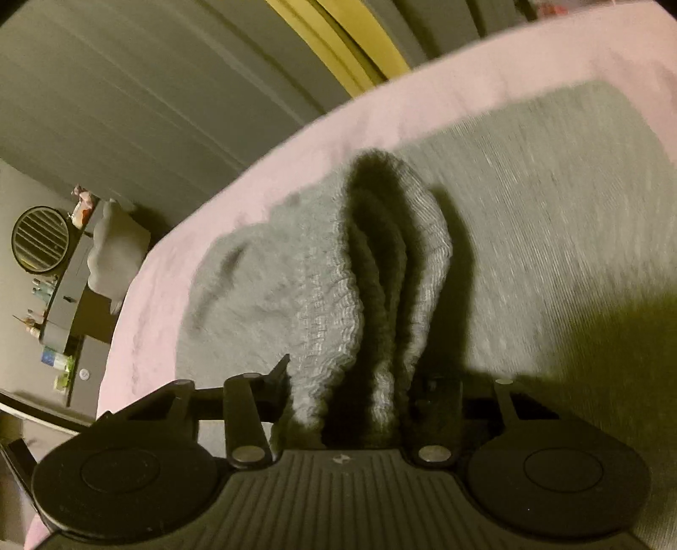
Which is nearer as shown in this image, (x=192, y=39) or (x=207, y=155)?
(x=192, y=39)

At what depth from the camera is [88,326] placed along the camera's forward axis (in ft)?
3.82

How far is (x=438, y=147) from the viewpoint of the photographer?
0.612 feet

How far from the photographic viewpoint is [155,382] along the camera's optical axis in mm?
407

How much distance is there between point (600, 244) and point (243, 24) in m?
1.12

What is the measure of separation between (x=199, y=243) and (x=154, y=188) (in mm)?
1177

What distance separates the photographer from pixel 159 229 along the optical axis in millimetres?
1617

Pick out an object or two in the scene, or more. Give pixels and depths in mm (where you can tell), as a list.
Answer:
- grey pants [381, 271]
- pink blanket [169, 271]: 544 mm

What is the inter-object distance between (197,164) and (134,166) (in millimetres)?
364

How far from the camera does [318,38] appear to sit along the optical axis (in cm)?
77.5

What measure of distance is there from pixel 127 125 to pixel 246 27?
0.69 metres

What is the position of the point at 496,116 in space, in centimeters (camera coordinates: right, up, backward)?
(10.1, 11.3, -16.6)

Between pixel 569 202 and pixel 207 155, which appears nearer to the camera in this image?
pixel 569 202

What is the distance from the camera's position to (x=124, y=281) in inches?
50.33

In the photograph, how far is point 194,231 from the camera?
0.55 m

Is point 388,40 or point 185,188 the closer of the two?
point 388,40

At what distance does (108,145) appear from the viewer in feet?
3.52

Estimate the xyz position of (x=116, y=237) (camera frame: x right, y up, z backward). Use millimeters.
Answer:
(-1071, 245, -1210)
